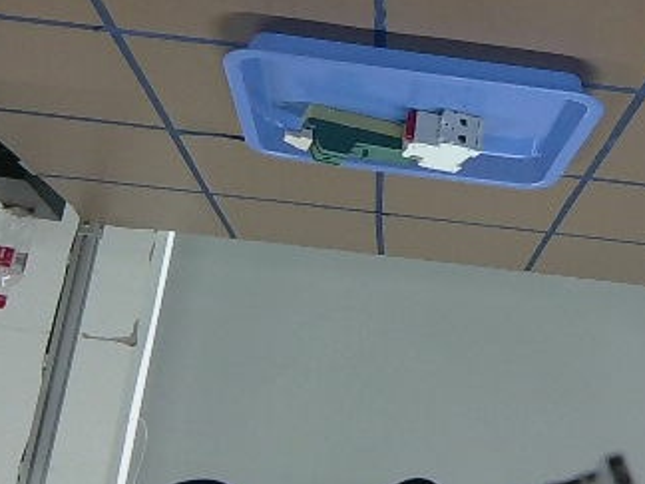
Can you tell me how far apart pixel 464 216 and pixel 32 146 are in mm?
555

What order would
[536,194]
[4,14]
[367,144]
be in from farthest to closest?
[536,194], [367,144], [4,14]

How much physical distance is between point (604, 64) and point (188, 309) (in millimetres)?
1916

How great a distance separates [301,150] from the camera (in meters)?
0.982

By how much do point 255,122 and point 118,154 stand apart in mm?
307

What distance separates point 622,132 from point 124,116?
1.756ft

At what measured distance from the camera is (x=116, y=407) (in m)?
2.569

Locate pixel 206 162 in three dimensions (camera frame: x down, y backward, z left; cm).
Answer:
(-9.9, -115.4, 14.2)

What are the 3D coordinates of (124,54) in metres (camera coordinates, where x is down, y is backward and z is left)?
(-0.176, -0.881, 0.185)

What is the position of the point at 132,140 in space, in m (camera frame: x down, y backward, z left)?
(-0.121, -1.116, 0.223)

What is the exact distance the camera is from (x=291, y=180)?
118.0 cm

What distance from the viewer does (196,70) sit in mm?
892

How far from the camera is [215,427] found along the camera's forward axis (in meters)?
2.469

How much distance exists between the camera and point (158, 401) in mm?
2508

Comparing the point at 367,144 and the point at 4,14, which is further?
the point at 367,144

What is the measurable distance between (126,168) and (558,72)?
645mm

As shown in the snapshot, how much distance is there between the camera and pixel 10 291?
1525 millimetres

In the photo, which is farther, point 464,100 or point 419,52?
point 464,100

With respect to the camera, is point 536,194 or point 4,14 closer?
point 4,14

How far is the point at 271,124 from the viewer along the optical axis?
949mm

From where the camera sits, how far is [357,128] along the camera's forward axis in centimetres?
93.1

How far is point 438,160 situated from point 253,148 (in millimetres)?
197

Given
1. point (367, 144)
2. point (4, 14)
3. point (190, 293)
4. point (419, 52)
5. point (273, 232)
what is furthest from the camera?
point (190, 293)
